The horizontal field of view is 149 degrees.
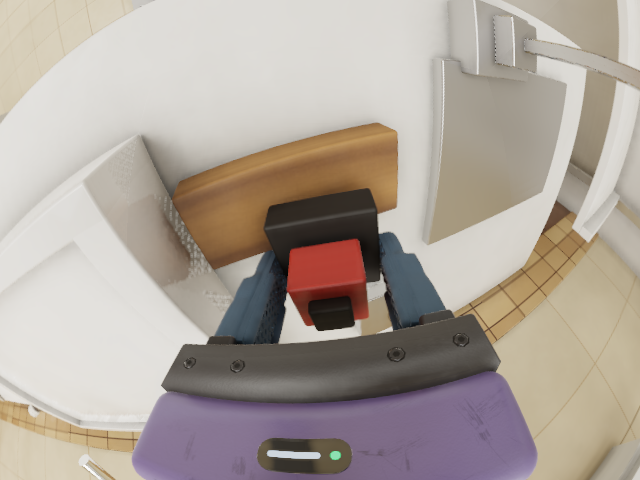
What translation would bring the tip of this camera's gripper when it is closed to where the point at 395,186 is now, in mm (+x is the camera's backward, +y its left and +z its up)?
(-8, -45, 50)

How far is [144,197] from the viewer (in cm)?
10.5

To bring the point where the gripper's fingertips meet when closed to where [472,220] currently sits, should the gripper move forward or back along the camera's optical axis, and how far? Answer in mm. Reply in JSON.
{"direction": "forward", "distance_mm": 89}

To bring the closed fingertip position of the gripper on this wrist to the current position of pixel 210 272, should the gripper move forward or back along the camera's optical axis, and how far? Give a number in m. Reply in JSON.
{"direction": "forward", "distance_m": 0.025}

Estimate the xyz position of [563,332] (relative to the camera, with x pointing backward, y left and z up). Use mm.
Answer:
(-325, -544, -207)

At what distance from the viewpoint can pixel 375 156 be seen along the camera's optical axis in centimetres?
14.2

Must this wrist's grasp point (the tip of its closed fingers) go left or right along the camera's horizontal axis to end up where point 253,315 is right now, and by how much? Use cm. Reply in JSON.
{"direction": "left", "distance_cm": 3.5}

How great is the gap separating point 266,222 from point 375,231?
0.06 meters

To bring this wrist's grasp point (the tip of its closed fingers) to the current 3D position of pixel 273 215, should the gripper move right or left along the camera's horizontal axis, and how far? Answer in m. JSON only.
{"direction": "left", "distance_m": 0.032}

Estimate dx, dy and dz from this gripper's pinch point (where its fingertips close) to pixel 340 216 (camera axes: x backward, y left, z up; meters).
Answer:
(0.032, -0.003, 0.025)

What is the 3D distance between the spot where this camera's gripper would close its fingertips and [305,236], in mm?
32

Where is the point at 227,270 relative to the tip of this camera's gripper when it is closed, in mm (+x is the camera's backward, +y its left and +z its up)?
(-41, 84, -12)

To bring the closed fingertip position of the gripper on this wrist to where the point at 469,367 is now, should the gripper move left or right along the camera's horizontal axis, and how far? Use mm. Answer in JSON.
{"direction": "right", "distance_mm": 28}

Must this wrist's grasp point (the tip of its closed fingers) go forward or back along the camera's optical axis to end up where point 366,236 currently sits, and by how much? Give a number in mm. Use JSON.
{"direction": "back", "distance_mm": 23}

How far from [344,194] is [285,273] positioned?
6.0 centimetres

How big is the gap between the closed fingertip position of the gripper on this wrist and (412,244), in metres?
0.13

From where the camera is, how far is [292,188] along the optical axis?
0.455ft

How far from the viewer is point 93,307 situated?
10.6cm

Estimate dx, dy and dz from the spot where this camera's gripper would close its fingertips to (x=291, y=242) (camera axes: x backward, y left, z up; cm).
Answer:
(2.1, 2.2, 1.2)

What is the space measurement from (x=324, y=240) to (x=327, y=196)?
0.03m
